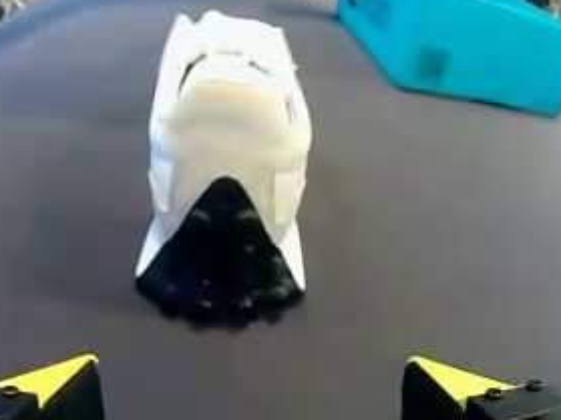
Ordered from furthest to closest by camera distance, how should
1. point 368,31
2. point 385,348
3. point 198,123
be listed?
point 368,31 > point 385,348 > point 198,123

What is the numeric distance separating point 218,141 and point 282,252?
0.07 meters

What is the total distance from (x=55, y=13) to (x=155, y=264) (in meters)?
0.69

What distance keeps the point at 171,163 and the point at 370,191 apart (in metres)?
0.19

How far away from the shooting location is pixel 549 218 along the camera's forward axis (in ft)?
1.11

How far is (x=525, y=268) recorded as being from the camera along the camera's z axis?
28.2 centimetres

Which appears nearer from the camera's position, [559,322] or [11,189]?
[559,322]

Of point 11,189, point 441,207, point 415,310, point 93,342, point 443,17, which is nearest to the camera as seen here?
point 93,342

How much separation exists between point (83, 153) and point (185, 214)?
0.18 metres

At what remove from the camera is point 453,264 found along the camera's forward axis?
0.902ft

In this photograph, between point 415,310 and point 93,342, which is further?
point 415,310

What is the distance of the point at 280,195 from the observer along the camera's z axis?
0.19 m

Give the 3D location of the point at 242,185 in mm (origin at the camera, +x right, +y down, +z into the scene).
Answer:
(-16, -10, 176)

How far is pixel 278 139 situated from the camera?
174 millimetres

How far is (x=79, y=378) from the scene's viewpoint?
99 mm

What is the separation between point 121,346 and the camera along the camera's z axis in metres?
0.20

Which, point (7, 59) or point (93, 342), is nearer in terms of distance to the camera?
point (93, 342)

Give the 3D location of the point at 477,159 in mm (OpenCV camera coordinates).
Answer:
(201, -51, 396)

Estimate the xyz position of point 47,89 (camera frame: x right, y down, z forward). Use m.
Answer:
(-0.254, -0.133, 0.400)

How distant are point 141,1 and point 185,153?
718mm

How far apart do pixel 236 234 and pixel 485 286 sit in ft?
0.60

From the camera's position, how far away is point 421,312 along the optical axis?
240 millimetres

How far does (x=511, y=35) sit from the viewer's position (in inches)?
18.08
